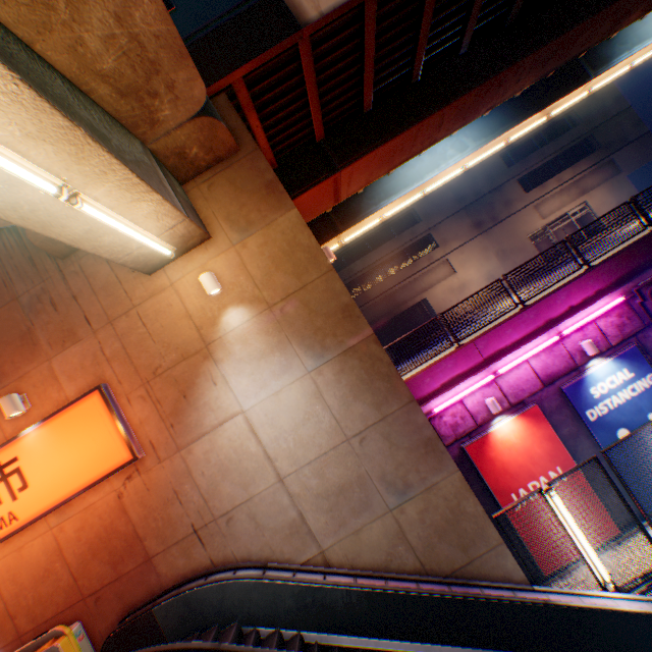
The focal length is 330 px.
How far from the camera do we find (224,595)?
18.8ft

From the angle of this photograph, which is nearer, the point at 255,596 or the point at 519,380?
the point at 255,596

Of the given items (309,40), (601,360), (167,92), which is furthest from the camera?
(601,360)

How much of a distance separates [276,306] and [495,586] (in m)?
6.45

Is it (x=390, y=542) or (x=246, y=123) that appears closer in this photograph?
(x=390, y=542)

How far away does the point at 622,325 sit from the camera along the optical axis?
10.1 metres

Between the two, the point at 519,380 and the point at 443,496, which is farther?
the point at 519,380

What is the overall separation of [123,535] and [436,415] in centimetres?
851

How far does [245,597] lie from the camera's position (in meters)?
5.71

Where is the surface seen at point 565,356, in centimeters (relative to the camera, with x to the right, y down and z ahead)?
(750, 94, 1019)

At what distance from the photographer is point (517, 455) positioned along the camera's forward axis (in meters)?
9.97

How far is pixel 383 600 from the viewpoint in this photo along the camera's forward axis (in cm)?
557

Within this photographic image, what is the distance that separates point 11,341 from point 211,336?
4.29 meters

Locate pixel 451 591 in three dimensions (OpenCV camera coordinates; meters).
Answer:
(2.15, 4.53, 5.56)

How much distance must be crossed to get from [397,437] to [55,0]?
7.24 meters

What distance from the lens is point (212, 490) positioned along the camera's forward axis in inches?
251

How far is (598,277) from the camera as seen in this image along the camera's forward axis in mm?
10344

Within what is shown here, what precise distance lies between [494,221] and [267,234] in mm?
31186

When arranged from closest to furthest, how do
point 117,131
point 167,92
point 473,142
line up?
point 117,131 → point 167,92 → point 473,142

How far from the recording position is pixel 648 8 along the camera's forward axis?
11820 millimetres

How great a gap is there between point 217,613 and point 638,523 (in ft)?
25.8

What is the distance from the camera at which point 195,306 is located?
21.9 feet

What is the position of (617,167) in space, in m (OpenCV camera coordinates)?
(27.70, -15.03, 30.94)
